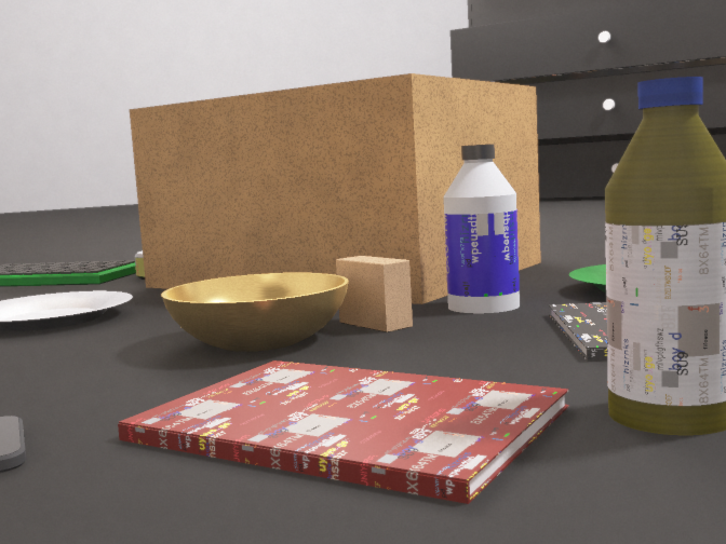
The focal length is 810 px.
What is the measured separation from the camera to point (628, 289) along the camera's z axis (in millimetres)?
398

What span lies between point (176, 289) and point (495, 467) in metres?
0.38

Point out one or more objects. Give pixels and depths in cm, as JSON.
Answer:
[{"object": "plate", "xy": [45, 309], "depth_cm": 85.8}, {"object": "book", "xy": [358, 425], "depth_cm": 40.4}, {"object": "bottle", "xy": [481, 236], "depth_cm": 71.4}, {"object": "bowl", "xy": [258, 315], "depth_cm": 58.3}]

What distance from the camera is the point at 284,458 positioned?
37.6cm

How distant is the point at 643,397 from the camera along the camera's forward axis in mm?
399

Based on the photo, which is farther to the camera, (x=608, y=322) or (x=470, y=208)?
(x=470, y=208)

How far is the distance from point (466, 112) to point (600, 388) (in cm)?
44.1

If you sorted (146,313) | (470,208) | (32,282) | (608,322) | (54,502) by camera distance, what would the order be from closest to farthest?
(54,502) < (608,322) < (470,208) < (146,313) < (32,282)

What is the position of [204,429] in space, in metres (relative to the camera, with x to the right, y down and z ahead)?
(-0.081, 0.080, 0.413)

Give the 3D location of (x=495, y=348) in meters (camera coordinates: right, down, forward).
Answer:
(0.097, 0.056, 0.592)

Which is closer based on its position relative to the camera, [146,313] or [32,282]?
[146,313]

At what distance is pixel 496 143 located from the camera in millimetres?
913

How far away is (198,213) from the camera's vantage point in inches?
37.06

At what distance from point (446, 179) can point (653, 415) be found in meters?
0.46

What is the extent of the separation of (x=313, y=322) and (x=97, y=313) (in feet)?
0.95

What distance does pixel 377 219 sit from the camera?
80.2cm

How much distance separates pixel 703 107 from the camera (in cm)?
191.0

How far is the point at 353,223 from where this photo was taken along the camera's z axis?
2.685 feet
